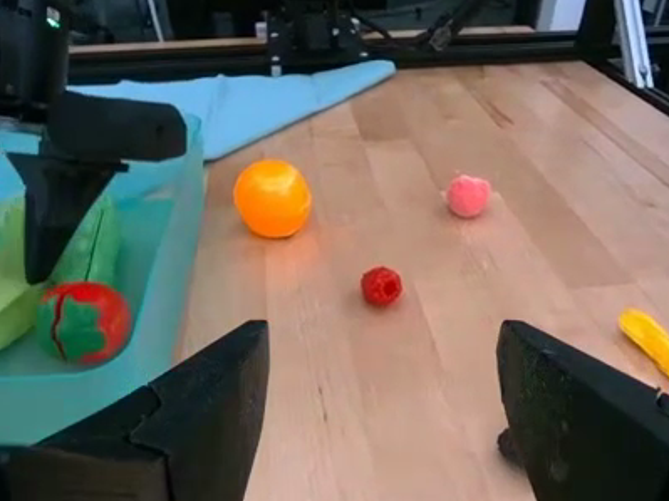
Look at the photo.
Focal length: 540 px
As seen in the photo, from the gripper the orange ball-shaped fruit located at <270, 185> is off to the left.
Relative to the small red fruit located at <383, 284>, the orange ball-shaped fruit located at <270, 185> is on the left in the image.
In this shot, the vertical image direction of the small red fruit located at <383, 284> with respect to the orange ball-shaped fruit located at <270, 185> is down.
